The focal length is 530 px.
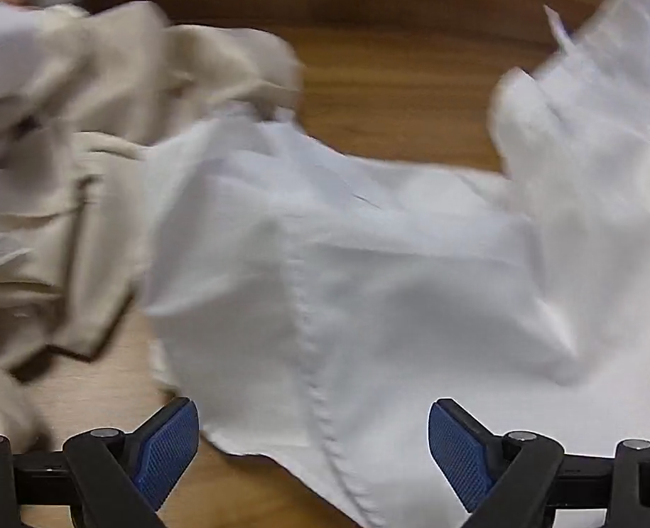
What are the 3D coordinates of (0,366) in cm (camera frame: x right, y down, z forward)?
(-16.2, 5.0, 22.2)

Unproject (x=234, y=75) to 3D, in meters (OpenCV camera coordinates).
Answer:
(-0.061, -0.127, 0.336)

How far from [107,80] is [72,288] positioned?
0.463 ft

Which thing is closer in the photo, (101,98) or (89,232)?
(89,232)

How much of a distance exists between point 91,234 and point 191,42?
17.3cm

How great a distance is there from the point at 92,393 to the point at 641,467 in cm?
24.0

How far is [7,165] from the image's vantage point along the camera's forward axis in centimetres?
26.5

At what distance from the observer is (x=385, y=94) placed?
430mm

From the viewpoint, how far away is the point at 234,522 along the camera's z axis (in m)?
0.22

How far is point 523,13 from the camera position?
0.52 metres

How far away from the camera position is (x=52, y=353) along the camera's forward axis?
24.6cm

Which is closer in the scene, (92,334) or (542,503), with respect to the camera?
(542,503)

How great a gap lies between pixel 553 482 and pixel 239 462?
184mm

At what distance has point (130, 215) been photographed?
0.906ft

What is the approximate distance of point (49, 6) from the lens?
1.061 ft

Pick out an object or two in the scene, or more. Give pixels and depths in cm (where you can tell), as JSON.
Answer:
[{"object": "wooden desk", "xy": [399, 38], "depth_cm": 48.9}, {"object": "white shirt", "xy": [399, 287]}]

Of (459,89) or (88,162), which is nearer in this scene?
(88,162)

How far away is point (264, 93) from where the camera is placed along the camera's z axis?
335mm
